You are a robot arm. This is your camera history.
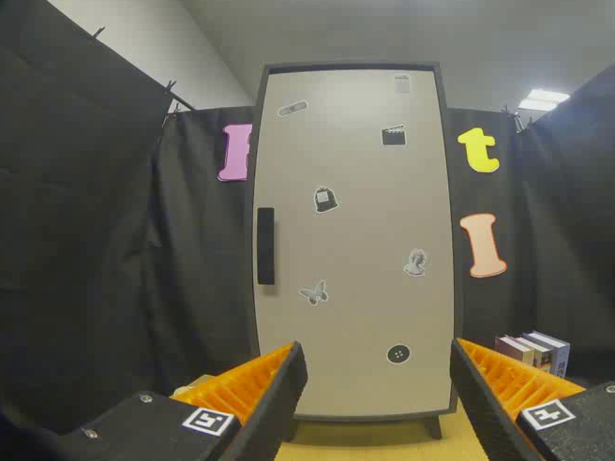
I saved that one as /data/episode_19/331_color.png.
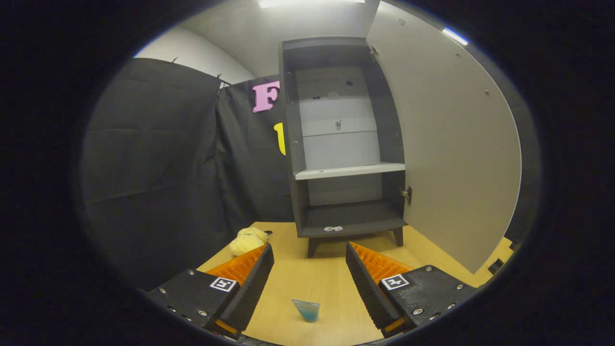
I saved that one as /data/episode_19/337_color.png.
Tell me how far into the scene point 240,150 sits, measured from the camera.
around 41.2 centimetres
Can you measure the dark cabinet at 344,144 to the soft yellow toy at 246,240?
around 24.0 centimetres
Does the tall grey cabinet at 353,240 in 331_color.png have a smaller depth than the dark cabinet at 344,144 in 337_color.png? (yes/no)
no
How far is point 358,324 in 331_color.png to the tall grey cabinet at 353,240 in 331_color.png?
around 15.8 centimetres
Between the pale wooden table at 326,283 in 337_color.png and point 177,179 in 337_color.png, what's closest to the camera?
the pale wooden table at 326,283 in 337_color.png
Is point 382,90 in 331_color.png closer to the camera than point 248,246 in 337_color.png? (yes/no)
no
